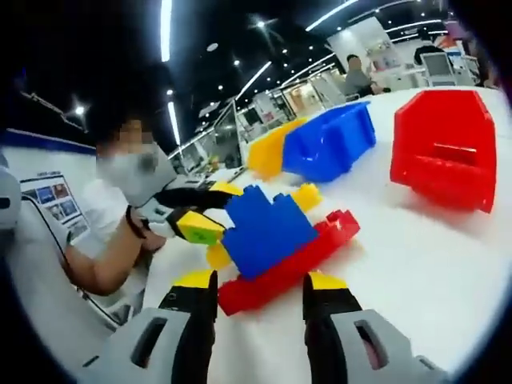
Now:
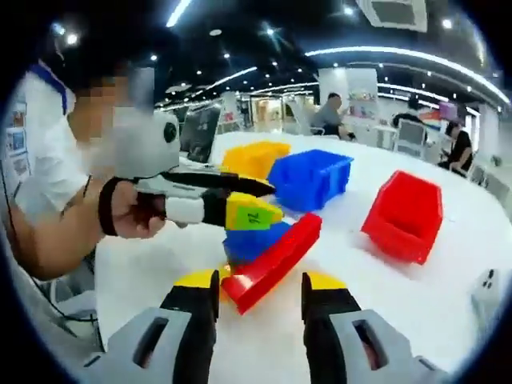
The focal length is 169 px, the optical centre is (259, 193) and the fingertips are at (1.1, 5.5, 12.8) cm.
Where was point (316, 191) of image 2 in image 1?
[334, 153]
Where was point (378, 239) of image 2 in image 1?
[418, 185]
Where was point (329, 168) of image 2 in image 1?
[335, 121]
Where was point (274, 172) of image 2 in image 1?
[286, 149]
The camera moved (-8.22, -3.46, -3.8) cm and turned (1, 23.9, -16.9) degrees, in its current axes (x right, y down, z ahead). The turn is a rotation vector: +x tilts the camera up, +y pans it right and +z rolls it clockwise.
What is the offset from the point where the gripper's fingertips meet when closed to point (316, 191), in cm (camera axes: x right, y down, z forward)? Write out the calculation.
Same point in image 1: (334, 153)
Lens distortion: small
Corrected for the turn = (334, 153) rotated by (-1, -23.9, 16.9) degrees = (267, 171)
Shift in x = 267 - 316 = -49 px
Pixels from centre = 267 - 259 = 8 px
Depth = (focal length * move right - pixels from centre * move ahead) / shift = (169 * (-8.22) - 8 * (-3.8)) / (-49) = (-1389.18 - (-30.4)) / (-49) = -1358.78 / (-49) = 27.7 cm
Right of the camera ~ 9.7 cm
Down from the camera ~ -0.4 cm
From the fingertips = (right, down, depth) - fingertips = (9.7, -0.4, 27.7) - (1.1, 5.5, 12.8) = (8.6, -5.9, 14.9) cm
Between the fingers? no
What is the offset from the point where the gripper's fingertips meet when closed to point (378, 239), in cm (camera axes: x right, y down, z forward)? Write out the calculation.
Same point in image 1: (418, 185)
Lens distortion: large, but it has little effect on this depth
Corrected for the turn = (418, 185) rotated by (-1, -23.9, 16.9) degrees = (316, 217)
Shift in x = 316 - 378 = -62 px
Pixels from centre = 316 - 259 = 57 px
Depth = (focal length * move right - pixels from centre * move ahead) / shift = (169 * (-8.22) - 57 * (-3.8)) / (-62) = (-1389.18 - (-216.6)) / (-62) = -1172.58 / (-62) = 18.9 cm
Right of the camera ~ 16.8 cm
Down from the camera ~ 6.5 cm
From the fingertips = (right, down, depth) - fingertips = (16.8, 6.5, 18.9) - (1.1, 5.5, 12.8) = (15.7, 1.0, 6.1) cm
Between the fingers? no
